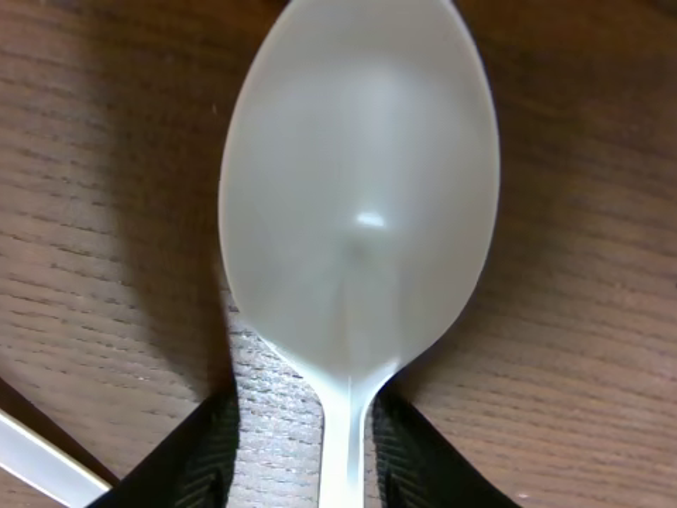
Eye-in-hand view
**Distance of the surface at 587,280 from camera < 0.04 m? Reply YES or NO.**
NO

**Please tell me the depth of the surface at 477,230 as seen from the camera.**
0.070 m

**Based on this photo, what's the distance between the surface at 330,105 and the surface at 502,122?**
0.026 m

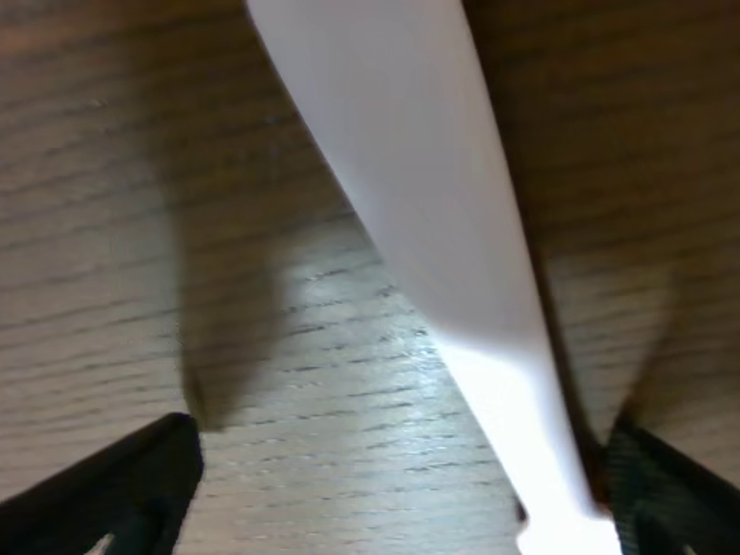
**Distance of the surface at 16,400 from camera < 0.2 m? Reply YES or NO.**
YES

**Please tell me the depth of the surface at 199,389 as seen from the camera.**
0.097 m

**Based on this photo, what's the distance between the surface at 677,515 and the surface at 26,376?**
0.116 m

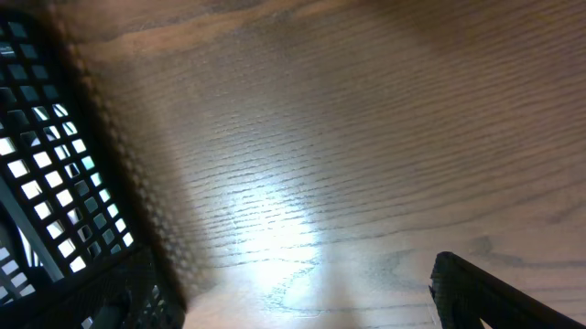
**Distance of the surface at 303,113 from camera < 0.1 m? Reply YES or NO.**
NO

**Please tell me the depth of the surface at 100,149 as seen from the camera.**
0.212 m

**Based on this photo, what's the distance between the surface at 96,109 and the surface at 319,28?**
0.164 m

